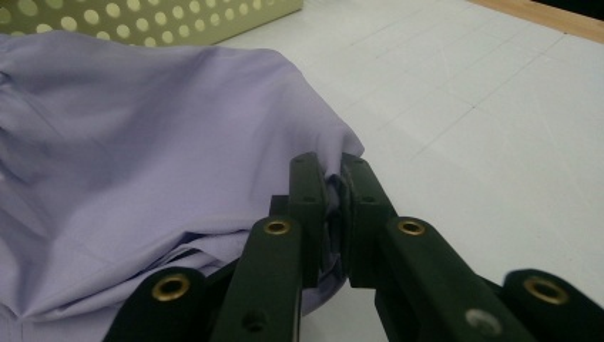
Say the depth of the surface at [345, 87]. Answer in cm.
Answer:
That's 23.8 cm.
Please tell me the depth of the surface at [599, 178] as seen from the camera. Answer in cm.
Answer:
I'd say 17.6 cm.
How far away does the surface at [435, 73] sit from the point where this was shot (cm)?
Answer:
About 24.7 cm from the camera.
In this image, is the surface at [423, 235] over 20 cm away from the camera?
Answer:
No.
